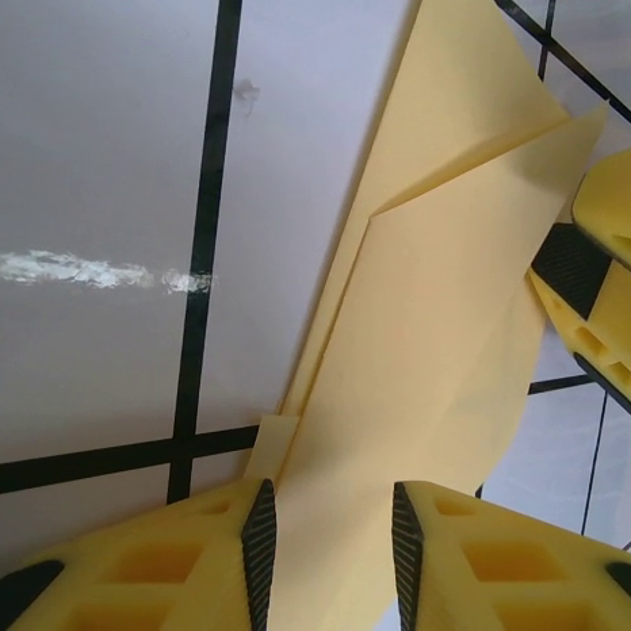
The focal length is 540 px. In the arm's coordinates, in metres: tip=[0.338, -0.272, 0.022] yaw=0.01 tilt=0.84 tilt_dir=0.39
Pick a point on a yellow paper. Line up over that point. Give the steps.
Yellow paper: pixel (444, 259)
Spot straight below the gripper: (290, 481)
Gap right in the image ≈ 0.046 m
Gap up in the image ≈ 0.039 m
Image right, in the arm's axes = (cos(yaw), sin(yaw)) = (cos(0.01), sin(0.01)) = (1.000, 0.010)
Image up, in the arm's axes = (-sin(yaw), cos(yaw)) = (-0.010, 1.000)
Move = gap right × image right + gap up × image up = 0.046 × (1.000, 0.010) + 0.039 × (-0.010, 1.000) = (0.046, 0.039) m
Target = tip + move = (0.338, -0.272) + (0.046, 0.039) = (0.384, -0.233) m
Length of the move = √(0.046² + 0.039²) = 0.060 m
Already lined up (within 0.02 m)? 0.060 ≥ 0.02, so no
